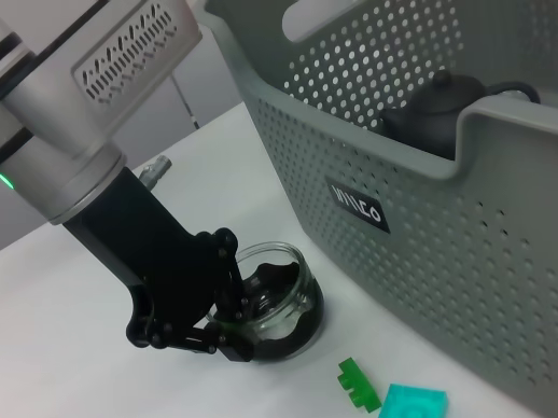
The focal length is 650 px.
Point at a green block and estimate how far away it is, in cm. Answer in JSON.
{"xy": [352, 379], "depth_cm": 38.7}
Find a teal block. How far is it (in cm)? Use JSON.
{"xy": [412, 414], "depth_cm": 35.9}
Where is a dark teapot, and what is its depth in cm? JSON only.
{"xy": [424, 124], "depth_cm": 49.9}
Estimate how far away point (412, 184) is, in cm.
29.1
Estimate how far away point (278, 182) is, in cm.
60.4
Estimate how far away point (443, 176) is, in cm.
25.3
